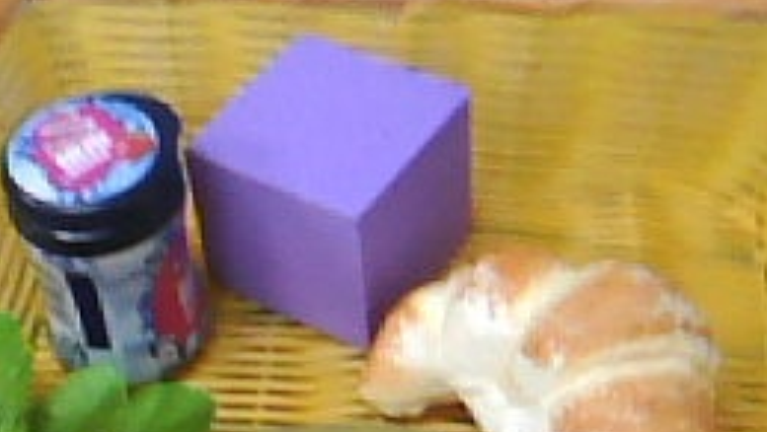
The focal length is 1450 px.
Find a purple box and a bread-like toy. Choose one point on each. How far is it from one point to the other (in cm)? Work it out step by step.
Purple box: pixel (333, 176), depth: about 40.5 cm
Bread-like toy: pixel (581, 368), depth: about 37.4 cm
Offset in the image plane: about 8.1 cm
Depth offset = 40.5 - 37.4 = 3.1 cm
Straight-line distance = sqrt(offset in the image plane^2 + depth offset^2) = sqrt(8.1^2 + 3.1^2) = 8.7 cm
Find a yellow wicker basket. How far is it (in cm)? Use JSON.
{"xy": [738, 137], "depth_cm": 46.3}
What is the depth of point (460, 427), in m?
0.421
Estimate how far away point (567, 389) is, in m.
0.375
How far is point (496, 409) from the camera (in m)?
0.394
